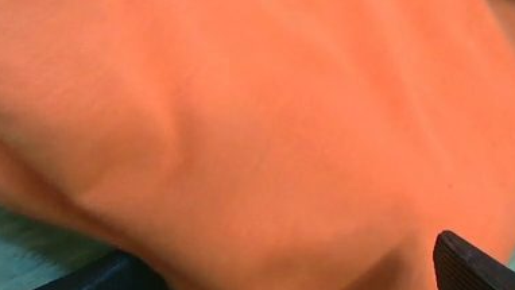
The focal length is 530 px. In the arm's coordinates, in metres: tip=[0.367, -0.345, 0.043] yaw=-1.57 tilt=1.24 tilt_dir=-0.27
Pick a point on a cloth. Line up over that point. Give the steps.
Cloth: pixel (229, 64)
Where the gripper would land: (296, 244)
Gap right in the picture ≈ -0.031 m
Gap up in the picture ≈ 0.040 m
Picture right, in the arm's axes = (cos(yaw), sin(yaw)) = (cos(-1.57), sin(-1.57)) = (0.001, -1.000)
Picture up, in the arm's axes = (-sin(yaw), cos(yaw)) = (1.000, 0.001)
Move = gap right * picture right + gap up * picture up = -0.031 * (0.001, -1.000) + 0.040 * (1.000, 0.001) = (0.040, 0.031) m
Goal = tip + move = (0.367, -0.345) + (0.040, 0.031) = (0.407, -0.314) m
Distance to move = sqrt(0.040^2 + 0.031^2) = 0.051 m
Lined up before the move (within 0.02 m)? 0.051 >= 0.02, so no
